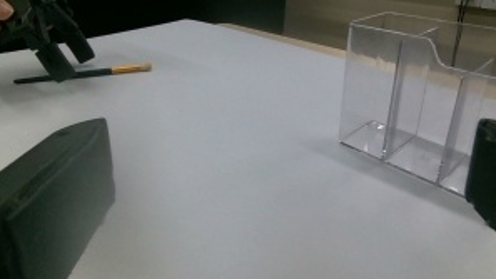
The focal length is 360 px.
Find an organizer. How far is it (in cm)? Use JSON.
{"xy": [441, 74], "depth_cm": 22.2}
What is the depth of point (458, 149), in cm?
22.9
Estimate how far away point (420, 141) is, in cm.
24.7
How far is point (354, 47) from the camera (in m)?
0.26
